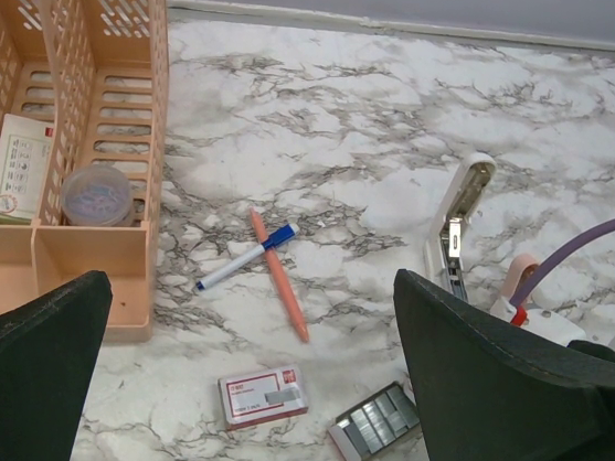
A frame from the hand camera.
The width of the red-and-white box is 3.8 centimetres.
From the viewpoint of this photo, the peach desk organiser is 49.8 centimetres away.
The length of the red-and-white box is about 6.6 centimetres.
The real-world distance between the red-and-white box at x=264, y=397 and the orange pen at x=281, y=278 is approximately 10.9 centimetres.
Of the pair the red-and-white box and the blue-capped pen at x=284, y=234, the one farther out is the blue-capped pen.
